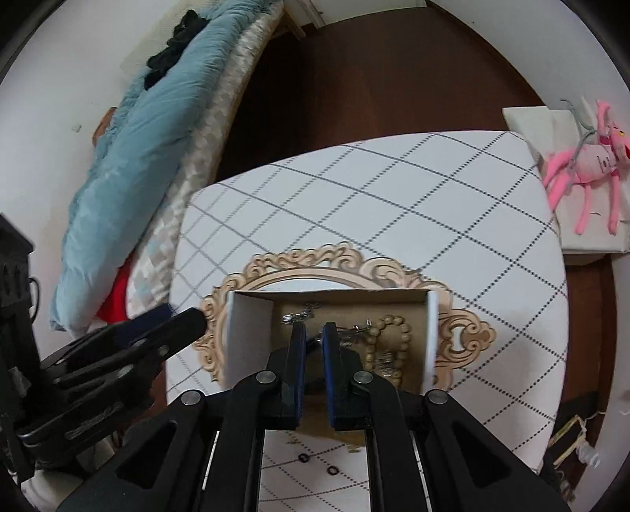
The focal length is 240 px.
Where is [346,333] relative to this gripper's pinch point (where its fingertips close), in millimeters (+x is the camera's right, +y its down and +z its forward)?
(31, 27, 100)

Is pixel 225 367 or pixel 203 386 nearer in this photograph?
pixel 225 367

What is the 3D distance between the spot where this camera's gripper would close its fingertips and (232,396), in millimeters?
75

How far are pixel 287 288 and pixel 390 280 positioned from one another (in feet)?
0.378

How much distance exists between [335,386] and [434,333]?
100 mm

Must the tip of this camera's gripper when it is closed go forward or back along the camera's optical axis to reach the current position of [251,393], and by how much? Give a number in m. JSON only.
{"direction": "back", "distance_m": 0.070}

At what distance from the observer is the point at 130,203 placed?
1.189 feet

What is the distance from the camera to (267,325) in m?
0.266

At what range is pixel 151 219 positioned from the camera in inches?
16.68

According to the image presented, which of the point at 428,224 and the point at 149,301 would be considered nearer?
the point at 428,224

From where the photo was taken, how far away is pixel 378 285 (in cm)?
23.2

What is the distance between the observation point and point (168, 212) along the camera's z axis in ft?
1.414

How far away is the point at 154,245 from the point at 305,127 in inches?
32.33

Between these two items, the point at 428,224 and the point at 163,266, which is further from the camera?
the point at 163,266

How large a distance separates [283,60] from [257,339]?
1.786m

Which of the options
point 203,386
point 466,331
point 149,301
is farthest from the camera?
point 149,301

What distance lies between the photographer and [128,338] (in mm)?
139

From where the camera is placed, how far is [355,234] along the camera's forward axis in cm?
25.5

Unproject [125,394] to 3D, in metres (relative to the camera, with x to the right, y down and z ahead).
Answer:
(-0.076, 0.051, 0.066)

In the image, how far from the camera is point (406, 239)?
0.753ft

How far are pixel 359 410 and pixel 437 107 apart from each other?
3.339 feet

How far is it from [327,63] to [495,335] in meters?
1.471

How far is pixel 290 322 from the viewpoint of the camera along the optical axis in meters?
0.261

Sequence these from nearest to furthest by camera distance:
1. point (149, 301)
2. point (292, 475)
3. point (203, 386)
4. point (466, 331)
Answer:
point (466, 331) < point (292, 475) < point (203, 386) < point (149, 301)

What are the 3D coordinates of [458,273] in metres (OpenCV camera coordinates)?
(0.137, 0.005, 0.200)

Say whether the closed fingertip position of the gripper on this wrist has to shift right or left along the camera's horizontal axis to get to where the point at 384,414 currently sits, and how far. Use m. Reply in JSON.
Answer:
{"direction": "right", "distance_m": 0.018}

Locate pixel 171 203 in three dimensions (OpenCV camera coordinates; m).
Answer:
(-0.299, -0.136, 0.437)
